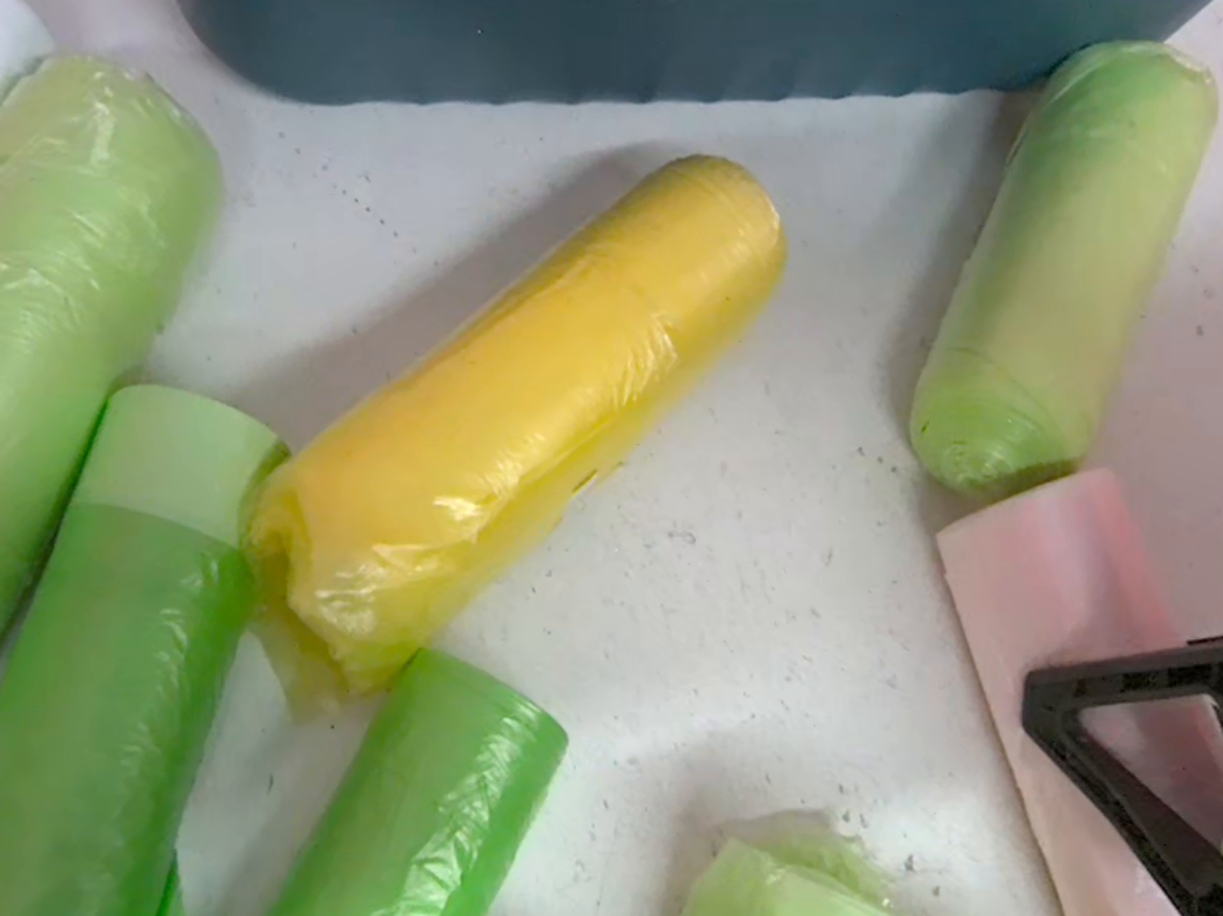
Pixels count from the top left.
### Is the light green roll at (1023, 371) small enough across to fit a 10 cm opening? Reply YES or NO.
YES

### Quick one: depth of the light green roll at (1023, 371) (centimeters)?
28.0 cm

